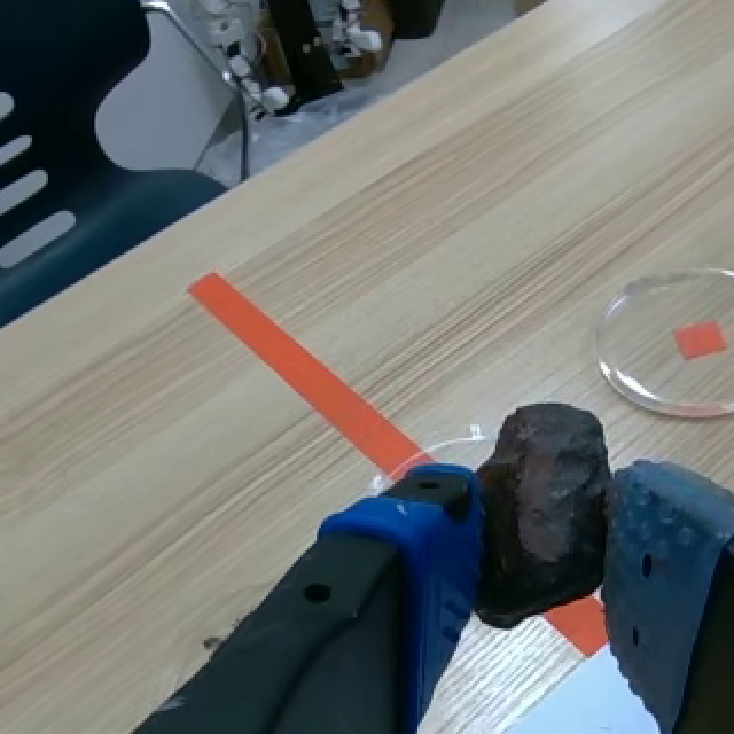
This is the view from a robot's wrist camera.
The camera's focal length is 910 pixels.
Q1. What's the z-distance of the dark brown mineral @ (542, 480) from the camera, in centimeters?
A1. approx. 13.1 centimeters

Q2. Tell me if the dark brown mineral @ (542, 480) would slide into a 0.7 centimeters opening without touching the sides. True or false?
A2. false

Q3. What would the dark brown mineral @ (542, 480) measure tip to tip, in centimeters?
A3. approx. 3.2 centimeters

